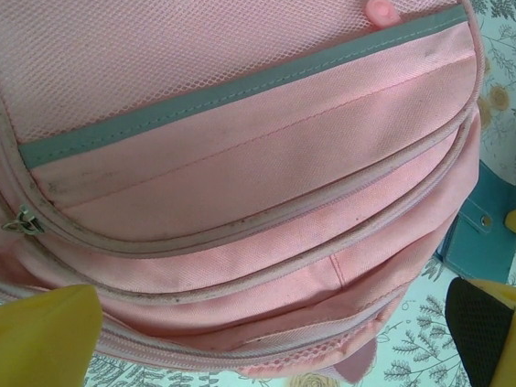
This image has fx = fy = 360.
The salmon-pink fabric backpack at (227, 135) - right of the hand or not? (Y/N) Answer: N.
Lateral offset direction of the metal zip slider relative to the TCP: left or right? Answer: Left.
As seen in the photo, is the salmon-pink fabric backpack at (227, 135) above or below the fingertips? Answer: Above.
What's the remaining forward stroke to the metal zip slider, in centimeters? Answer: 4.1cm.
